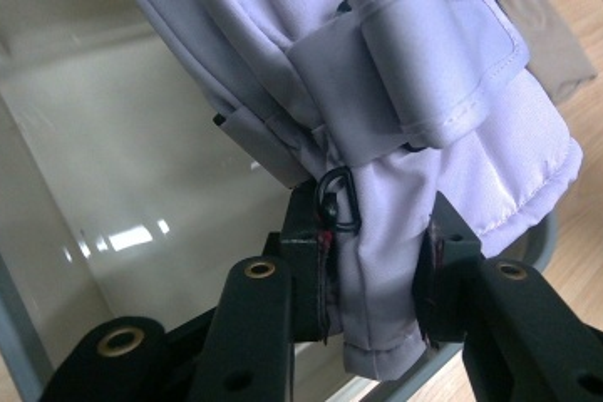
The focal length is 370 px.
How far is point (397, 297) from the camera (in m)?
0.086
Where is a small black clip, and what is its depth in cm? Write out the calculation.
Position in the image: (339, 175)
Edge pixels: (329, 171), (342, 232)
Apparent span = √((342 - 329)² + (232 - 171)²) = 62 px
Physical span ≈ 1.4 cm
Distance = focal length · physical span / apparent span = 370 · 1.4 / 62 = 8.4 cm
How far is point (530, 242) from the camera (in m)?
0.161
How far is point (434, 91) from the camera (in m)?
0.070
